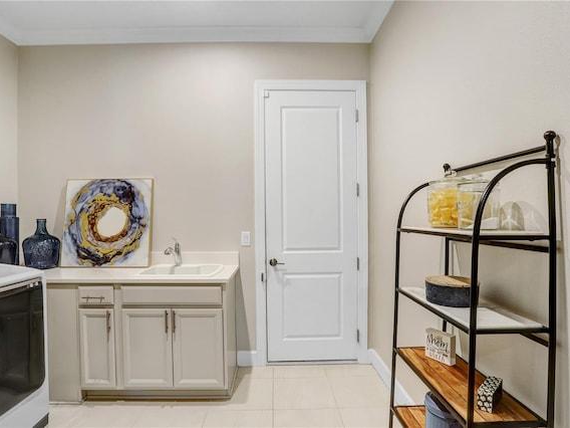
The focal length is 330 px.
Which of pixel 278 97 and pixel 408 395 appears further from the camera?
pixel 278 97

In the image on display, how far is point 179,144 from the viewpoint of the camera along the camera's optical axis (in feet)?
9.11

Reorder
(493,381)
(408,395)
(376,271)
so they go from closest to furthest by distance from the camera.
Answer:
(493,381), (408,395), (376,271)

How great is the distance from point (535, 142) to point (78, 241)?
3073 millimetres

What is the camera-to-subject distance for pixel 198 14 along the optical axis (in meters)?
2.52

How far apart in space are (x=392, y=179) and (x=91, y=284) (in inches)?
86.7

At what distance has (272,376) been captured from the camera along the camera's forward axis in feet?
8.50

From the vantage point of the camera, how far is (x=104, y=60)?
9.09 ft

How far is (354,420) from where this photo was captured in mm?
2046

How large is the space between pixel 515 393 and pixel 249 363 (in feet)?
6.74

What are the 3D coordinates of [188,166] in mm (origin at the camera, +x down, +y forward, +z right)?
(-403, 2775, -818)

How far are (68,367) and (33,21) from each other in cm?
265

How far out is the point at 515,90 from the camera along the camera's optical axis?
3.81ft

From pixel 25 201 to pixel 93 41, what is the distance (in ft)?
4.81

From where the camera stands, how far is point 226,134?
9.11 ft

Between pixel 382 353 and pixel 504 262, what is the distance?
160cm

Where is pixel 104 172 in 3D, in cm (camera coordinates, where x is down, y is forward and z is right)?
(-35, 279, -153)

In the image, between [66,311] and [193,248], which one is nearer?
[66,311]

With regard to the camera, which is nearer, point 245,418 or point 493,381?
point 493,381

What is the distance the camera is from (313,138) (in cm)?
276

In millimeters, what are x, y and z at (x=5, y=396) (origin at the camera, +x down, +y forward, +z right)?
(952, 1721, -1460)

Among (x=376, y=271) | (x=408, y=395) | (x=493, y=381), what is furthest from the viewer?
(x=376, y=271)

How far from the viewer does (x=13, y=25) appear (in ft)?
8.73
